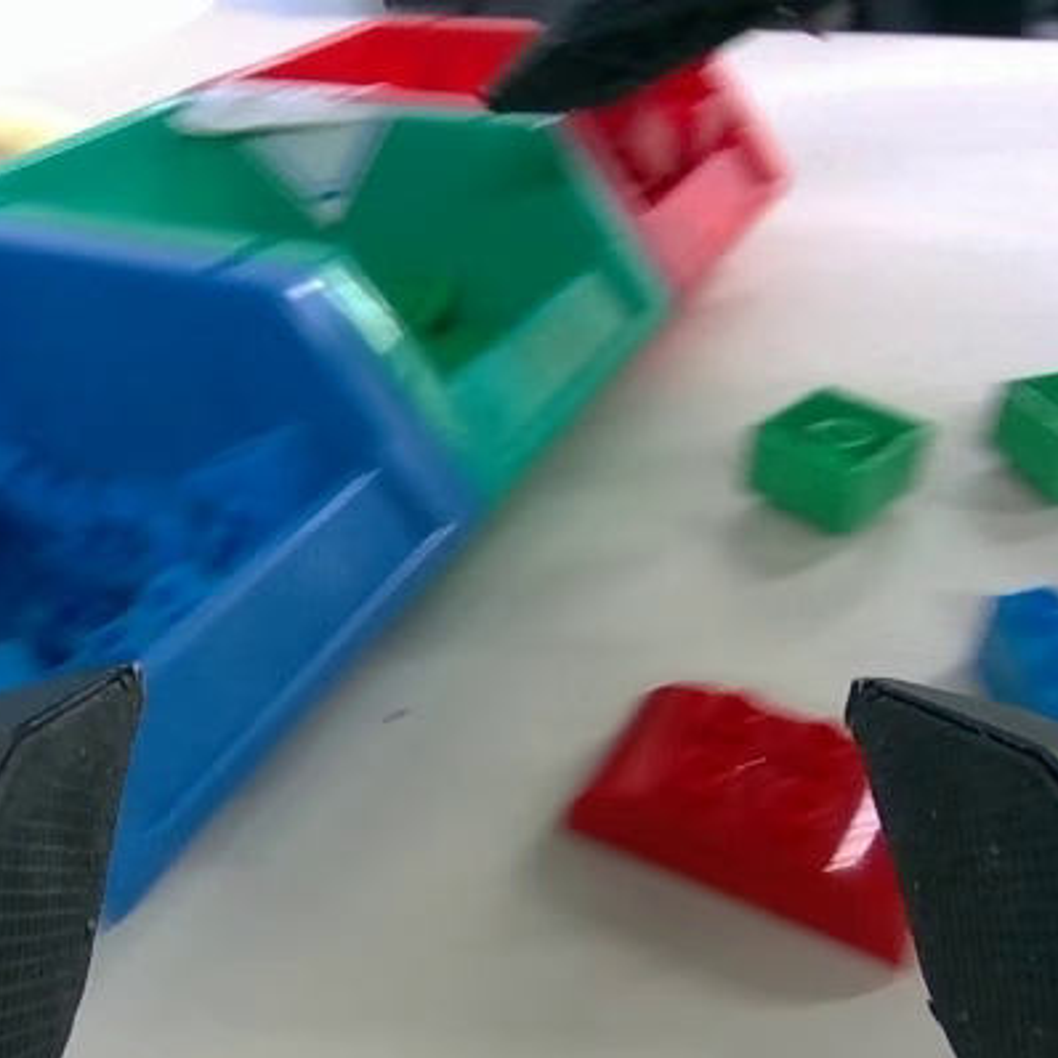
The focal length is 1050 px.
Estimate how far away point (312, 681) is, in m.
0.20
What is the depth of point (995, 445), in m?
0.28
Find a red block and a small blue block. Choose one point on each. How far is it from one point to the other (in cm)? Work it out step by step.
Red block: pixel (724, 790), depth ≈ 17.8 cm
Small blue block: pixel (1043, 665), depth ≈ 19.5 cm
Offset in the image plane ≈ 6.8 cm
Depth offset = 19.5 - 17.8 = 1.7 cm
Straight-line distance = √(offset in the image plane² + depth offset²) = √(6.8² + 1.7²) = 7.0 cm
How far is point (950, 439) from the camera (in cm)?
28.5
